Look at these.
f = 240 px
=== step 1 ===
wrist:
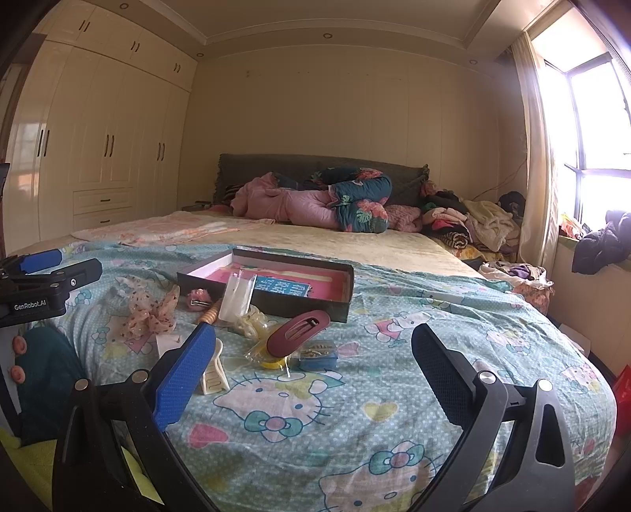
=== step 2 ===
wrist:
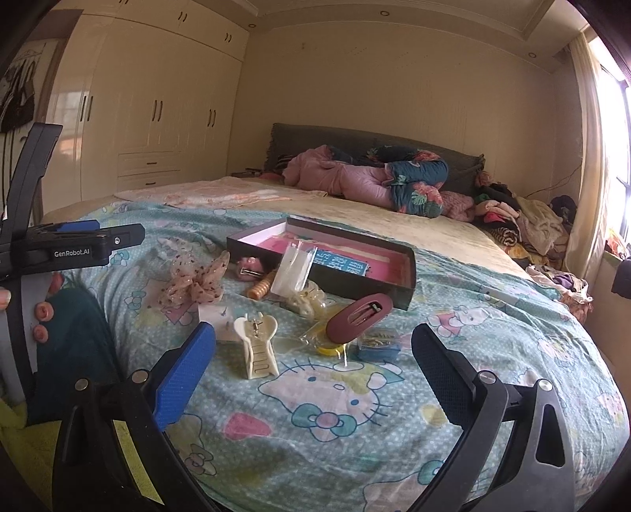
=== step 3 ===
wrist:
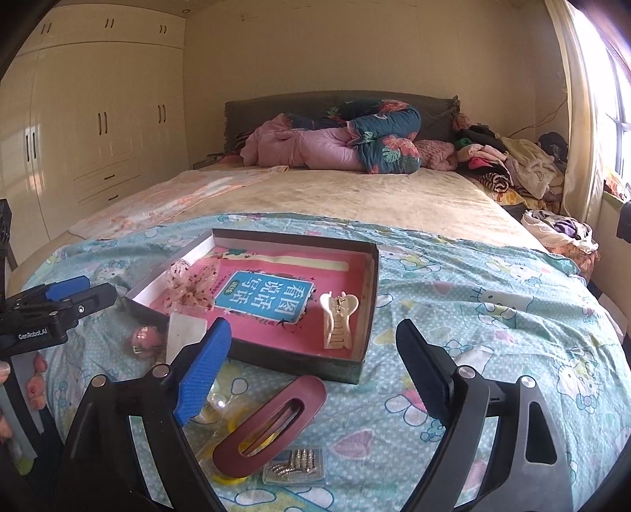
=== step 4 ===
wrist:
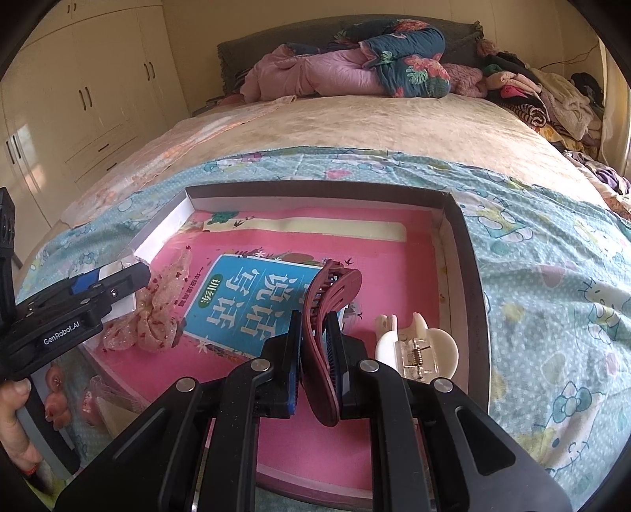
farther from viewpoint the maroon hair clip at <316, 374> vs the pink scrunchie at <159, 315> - The pink scrunchie
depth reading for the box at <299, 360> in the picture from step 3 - 7.5 inches
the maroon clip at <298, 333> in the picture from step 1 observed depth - 10.8 inches
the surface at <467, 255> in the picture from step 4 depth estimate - 5.5 inches
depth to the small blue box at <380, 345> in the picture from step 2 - 9.0 inches
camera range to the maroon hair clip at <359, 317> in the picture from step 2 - 9.7 inches
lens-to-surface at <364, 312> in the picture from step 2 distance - 10.0 inches
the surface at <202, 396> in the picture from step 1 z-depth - 7.6 inches
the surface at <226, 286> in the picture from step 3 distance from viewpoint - 12.9 inches
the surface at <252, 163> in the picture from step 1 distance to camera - 91.4 inches
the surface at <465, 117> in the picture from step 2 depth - 69.0 inches
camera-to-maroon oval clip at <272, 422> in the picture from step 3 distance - 5.7 inches
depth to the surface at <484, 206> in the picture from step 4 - 8.8 inches
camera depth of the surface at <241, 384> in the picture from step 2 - 7.3 inches
